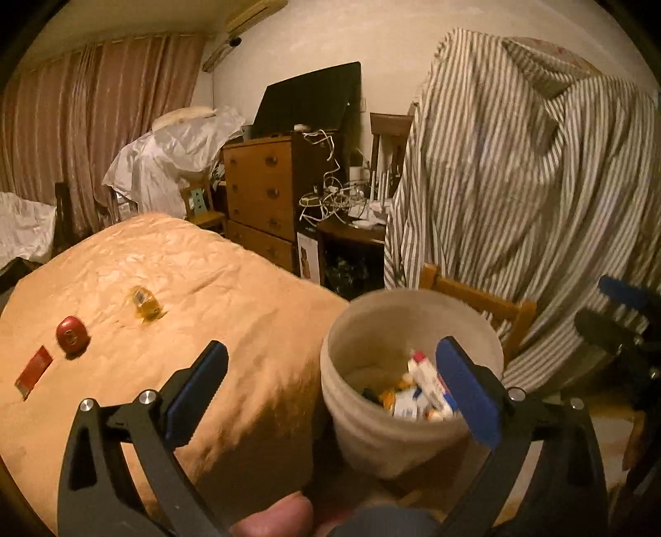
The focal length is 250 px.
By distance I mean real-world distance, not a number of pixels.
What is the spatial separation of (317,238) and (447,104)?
30.71 inches

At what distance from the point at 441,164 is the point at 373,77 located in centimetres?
87.4

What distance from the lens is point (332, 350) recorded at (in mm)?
322

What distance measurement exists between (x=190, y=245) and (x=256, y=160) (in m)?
0.897

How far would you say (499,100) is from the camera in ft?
1.686

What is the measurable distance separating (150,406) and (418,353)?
419mm

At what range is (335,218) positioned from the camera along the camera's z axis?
1.113m

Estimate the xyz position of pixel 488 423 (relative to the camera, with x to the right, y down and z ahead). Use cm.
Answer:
(5.2, 5.1, 6.2)

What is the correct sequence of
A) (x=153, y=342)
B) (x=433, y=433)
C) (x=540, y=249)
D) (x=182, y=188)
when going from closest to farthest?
1. (x=433, y=433)
2. (x=153, y=342)
3. (x=540, y=249)
4. (x=182, y=188)

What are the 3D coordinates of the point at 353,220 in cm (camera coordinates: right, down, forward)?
(8.7, -22.2, 107.4)

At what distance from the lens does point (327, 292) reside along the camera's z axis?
0.462m

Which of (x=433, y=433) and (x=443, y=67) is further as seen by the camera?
(x=443, y=67)

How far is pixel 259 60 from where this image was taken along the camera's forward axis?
1.502m

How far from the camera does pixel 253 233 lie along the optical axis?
1620 millimetres

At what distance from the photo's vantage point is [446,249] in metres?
0.711

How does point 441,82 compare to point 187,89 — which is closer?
point 441,82

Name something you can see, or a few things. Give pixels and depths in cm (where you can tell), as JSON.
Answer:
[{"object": "table", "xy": [205, 289], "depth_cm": 46.0}, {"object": "flat red packet", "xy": [35, 371]}, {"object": "white-and-red carton", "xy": [425, 371], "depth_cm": 37.8}, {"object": "yellow wrapper", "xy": [145, 303], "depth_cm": 37.1}, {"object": "dresser", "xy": [260, 193], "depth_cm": 142.3}, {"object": "white bucket", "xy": [372, 437], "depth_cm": 23.4}]

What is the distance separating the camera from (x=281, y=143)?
1.158 metres
